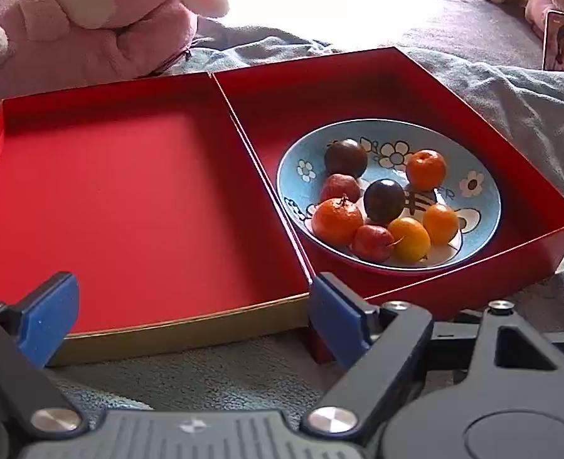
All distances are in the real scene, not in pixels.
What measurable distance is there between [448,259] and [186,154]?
0.816 feet

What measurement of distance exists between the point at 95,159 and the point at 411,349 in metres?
0.388

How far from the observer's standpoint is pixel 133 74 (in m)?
0.591

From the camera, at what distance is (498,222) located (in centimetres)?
36.1

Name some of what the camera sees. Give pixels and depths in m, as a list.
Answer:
- pink plush toy (77, 16): 0.525 m
- blue flowered plate (293, 169): 0.427 m

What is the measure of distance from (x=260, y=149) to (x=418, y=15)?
2.356ft

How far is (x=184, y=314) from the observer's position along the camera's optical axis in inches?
11.93

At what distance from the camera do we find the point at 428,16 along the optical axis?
3.125ft

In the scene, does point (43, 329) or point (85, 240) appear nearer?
point (43, 329)

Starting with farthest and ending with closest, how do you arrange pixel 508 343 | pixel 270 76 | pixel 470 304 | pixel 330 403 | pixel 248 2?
pixel 248 2
pixel 270 76
pixel 470 304
pixel 508 343
pixel 330 403

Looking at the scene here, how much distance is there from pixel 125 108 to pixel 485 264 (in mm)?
381

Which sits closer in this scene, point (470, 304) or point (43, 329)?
point (43, 329)

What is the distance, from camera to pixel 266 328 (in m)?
0.277

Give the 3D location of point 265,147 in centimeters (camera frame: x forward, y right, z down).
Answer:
(46.5, -1.6, -8.1)

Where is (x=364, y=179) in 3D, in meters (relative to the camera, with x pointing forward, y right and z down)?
(0.448, 0.080, -0.046)

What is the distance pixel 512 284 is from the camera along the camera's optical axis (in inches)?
13.16

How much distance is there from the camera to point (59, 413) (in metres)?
0.061

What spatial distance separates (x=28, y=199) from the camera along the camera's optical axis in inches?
14.33
